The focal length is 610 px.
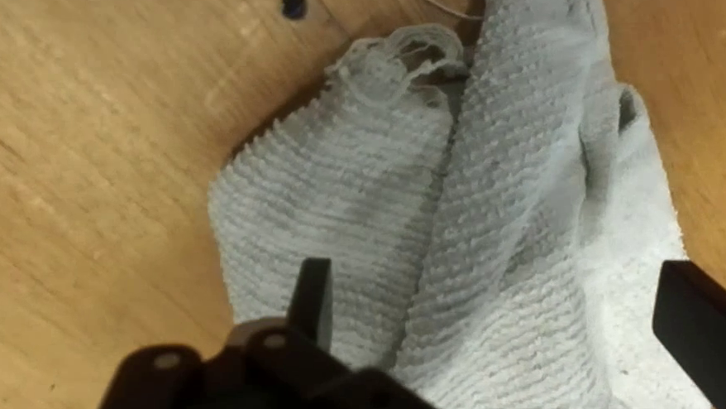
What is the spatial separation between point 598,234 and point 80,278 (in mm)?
202

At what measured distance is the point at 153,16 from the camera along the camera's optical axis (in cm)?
20.6

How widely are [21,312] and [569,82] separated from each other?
222 millimetres

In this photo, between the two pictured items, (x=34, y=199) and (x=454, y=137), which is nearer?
(x=454, y=137)

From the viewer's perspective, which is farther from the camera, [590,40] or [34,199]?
[34,199]

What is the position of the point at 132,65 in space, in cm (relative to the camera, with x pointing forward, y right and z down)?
(21.1, -7.9, -4.8)

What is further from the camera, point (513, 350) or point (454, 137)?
point (513, 350)

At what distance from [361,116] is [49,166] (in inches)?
4.68

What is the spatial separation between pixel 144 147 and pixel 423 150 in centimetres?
10.2

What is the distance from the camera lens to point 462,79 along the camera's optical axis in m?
0.210

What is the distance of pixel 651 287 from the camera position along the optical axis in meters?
0.244

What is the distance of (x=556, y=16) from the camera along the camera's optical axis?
19.6 cm

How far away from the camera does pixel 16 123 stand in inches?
8.46

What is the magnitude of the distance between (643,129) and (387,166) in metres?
0.099

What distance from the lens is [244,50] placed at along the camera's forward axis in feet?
0.698

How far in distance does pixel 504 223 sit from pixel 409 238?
0.108ft

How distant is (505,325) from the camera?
0.221 m

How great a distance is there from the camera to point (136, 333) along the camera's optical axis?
0.823 ft

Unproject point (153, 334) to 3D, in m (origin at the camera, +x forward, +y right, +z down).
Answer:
(0.252, -0.086, 0.053)

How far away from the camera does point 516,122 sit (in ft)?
0.629

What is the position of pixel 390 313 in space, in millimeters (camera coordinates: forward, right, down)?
(213, 10, 38)
